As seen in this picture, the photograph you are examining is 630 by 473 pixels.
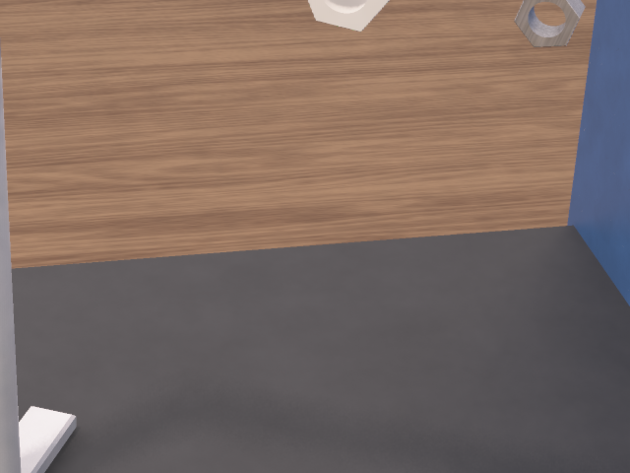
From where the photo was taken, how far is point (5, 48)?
3.655m

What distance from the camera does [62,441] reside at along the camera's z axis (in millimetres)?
1083

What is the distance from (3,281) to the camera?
0.955 metres

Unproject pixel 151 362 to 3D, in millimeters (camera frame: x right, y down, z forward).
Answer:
(-107, 82, 1170)

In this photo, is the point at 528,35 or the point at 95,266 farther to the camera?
the point at 95,266

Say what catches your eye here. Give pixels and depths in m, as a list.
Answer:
- nut (545,33): 0.797 m

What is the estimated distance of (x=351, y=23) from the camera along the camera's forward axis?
830mm

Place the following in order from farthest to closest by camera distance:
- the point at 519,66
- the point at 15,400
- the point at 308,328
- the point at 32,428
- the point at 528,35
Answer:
the point at 519,66
the point at 308,328
the point at 32,428
the point at 15,400
the point at 528,35

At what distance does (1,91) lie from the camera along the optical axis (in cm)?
90.6

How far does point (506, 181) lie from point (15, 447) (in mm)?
2308

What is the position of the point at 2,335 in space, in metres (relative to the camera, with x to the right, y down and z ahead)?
(-0.169, 0.054, 0.970)

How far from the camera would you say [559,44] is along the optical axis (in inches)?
31.20

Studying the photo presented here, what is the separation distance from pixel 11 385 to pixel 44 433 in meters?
0.095

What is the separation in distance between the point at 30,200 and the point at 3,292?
218.4 centimetres

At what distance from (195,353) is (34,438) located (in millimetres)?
146

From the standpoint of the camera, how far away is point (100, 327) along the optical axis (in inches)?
47.37

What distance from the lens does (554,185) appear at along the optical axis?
3.247 metres

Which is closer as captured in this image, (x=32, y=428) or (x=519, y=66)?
(x=32, y=428)
